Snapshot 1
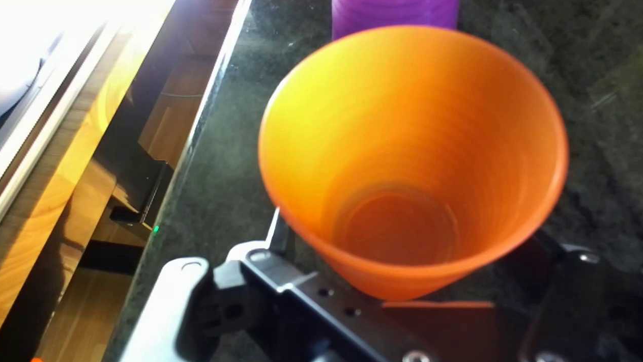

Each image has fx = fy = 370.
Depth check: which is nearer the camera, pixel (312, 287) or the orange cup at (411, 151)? pixel (312, 287)
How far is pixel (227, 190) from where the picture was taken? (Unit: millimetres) 194 mm
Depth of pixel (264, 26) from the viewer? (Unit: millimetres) 252 mm
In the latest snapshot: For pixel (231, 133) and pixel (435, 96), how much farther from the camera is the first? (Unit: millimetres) 83 mm
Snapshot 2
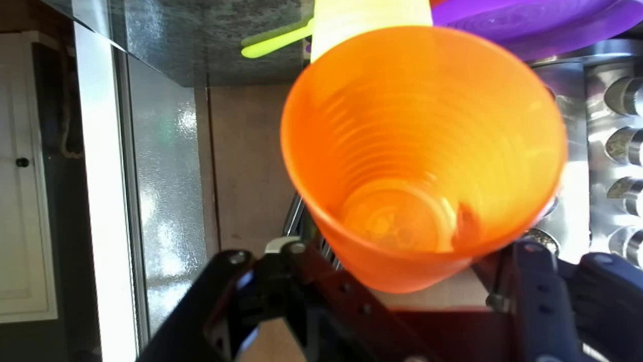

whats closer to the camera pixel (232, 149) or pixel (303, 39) pixel (303, 39)
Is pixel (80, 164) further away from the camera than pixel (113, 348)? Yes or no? yes
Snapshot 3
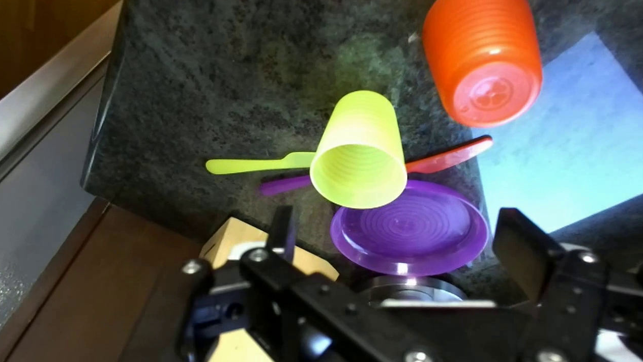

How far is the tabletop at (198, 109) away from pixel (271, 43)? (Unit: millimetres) 114 mm
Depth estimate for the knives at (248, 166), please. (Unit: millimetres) 427 mm
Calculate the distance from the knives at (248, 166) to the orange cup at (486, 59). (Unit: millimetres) 284 mm
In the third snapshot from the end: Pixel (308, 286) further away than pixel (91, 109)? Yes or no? no
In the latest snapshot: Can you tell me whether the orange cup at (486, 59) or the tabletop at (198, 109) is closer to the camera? the orange cup
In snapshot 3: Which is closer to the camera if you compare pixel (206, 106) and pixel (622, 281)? pixel (622, 281)
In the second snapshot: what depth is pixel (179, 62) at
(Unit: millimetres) 428 mm
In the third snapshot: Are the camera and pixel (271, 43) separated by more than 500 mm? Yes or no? no
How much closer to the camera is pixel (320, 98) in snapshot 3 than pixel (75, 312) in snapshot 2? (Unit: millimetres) 2520 mm
